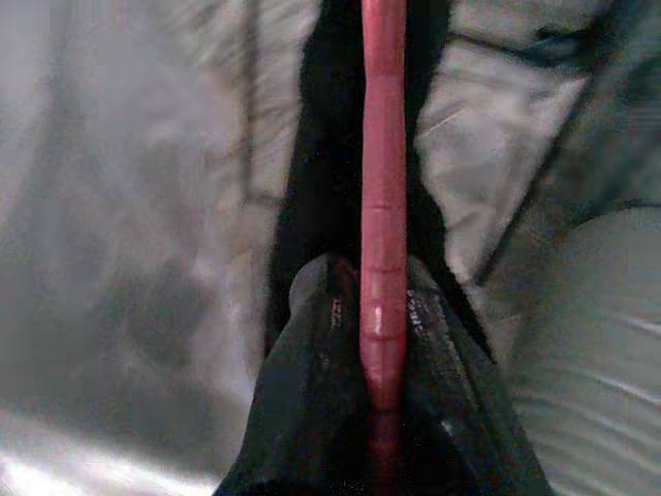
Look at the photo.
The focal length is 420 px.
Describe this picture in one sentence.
A gripper with two dark fingers is around a long pinkish-red rod, with blurry grey and pale surfaces behind it.
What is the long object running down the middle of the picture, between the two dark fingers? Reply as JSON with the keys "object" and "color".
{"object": "long thin bar or stick", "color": "pinkish red"}
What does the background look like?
Blurry, wrinkled grey and pale surfaces
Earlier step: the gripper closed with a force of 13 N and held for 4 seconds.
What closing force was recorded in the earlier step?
13 N
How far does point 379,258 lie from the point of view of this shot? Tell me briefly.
The image puts point 379,258 at a depth of 61 mm.
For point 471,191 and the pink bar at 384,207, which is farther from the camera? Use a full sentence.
In this photo, of point 471,191 and the pink bar at 384,207, the more distant one is point 471,191.
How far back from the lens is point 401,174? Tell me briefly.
In camera coordinates, point 401,174 has a depth of 65 mm.
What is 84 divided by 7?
12
